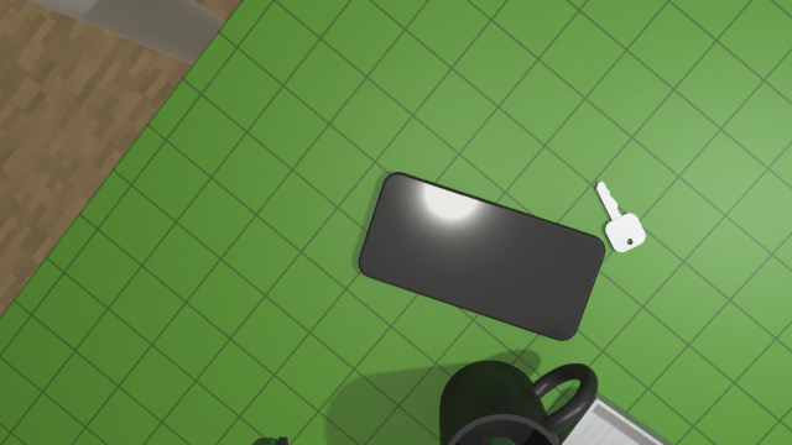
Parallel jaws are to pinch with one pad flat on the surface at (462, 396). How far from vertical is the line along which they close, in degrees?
90

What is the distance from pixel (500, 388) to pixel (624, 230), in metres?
0.130

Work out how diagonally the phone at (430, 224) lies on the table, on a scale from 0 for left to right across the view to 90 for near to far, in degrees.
18

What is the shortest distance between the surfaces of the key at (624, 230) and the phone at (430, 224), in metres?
0.005

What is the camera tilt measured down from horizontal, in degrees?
84

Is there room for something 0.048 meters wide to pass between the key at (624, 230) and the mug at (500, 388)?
yes

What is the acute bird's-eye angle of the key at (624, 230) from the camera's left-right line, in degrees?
63

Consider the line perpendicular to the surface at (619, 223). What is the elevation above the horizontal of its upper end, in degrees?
88

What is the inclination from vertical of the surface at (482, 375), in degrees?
0

